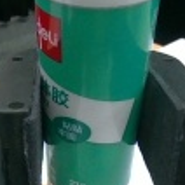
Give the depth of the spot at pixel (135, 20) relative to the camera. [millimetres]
65 millimetres.
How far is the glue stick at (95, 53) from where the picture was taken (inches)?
2.6 inches.
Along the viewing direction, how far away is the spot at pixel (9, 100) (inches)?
2.7 inches.
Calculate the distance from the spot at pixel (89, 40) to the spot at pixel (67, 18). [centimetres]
0.5 centimetres.
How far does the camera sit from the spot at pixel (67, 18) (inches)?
2.5 inches.
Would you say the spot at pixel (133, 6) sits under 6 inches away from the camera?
Yep.
